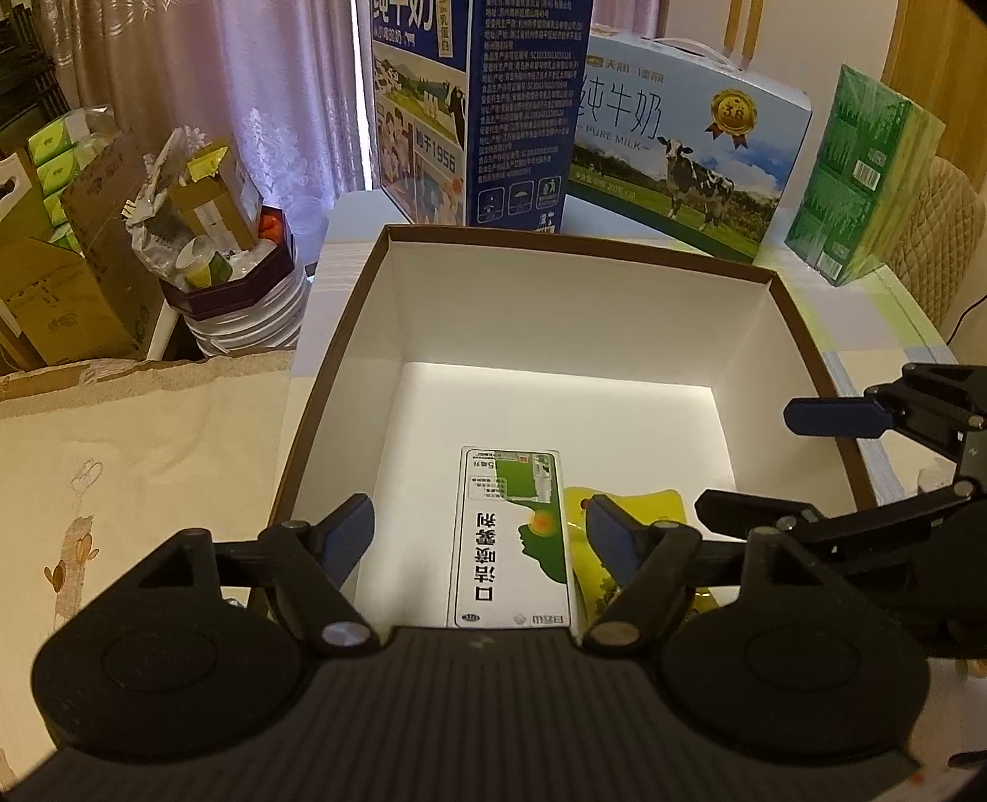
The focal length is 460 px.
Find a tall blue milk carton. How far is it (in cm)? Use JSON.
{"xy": [488, 105], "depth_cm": 25.1}
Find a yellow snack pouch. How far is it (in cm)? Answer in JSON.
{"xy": [655, 506], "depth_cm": 25.4}
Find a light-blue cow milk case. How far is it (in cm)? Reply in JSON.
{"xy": [689, 166], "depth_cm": 38.4}
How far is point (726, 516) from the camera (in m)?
0.17
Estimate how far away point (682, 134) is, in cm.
36.5
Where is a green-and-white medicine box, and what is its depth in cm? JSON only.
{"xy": [511, 537], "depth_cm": 20.4}
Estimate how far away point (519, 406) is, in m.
0.30
